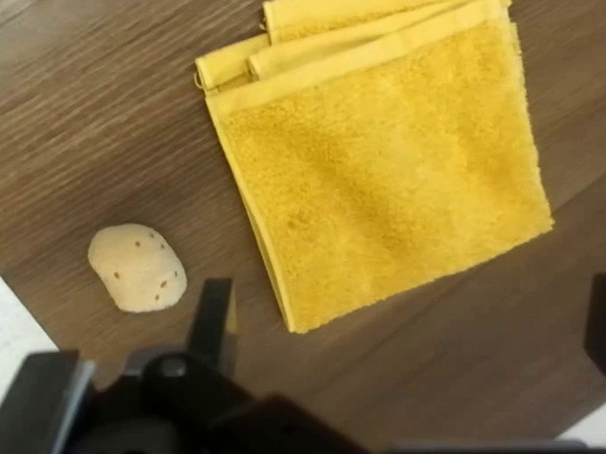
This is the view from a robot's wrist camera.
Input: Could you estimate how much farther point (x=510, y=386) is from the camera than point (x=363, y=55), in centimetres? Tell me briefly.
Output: Looks like 7.9 centimeters.
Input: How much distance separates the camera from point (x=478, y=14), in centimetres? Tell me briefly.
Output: 38.4 centimeters.
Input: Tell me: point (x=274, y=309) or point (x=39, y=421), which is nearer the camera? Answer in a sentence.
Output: Point (x=39, y=421) sits closer.
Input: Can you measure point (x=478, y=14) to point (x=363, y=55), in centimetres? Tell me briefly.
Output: Around 7.4 centimeters, point to point.
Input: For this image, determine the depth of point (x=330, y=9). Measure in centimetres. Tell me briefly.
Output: Close to 36.5 centimeters.
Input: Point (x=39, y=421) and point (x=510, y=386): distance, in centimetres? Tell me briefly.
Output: About 41.1 centimeters, straight-line.
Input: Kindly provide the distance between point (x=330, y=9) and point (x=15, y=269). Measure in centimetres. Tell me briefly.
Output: Looks like 22.7 centimeters.
